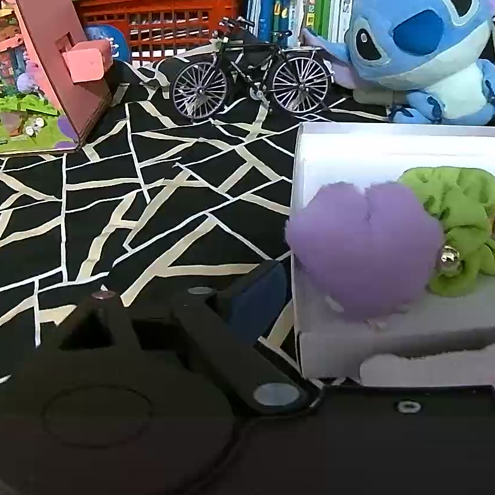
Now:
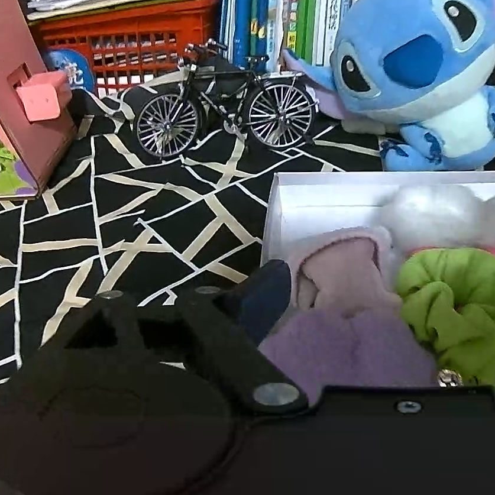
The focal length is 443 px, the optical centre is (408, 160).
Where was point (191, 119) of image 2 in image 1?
[221, 85]
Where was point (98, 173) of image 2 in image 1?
[134, 131]
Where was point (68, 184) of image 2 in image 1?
[106, 139]
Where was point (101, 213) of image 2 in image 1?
[141, 160]
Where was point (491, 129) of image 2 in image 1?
[485, 94]
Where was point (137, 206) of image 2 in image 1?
[174, 154]
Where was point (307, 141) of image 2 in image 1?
[324, 108]
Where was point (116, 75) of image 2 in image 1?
[150, 49]
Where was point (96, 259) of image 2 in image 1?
[139, 192]
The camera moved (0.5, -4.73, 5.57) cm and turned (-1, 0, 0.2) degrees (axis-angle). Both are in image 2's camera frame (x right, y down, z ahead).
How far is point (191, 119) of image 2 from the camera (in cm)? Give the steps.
Match in image 1: (221, 85)
Lens distortion: too large to triangulate
Depth ≈ 38.0 cm
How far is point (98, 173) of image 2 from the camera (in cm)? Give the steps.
Match in image 1: (134, 131)
Lens distortion: too large to triangulate
Depth ≈ 33.3 cm
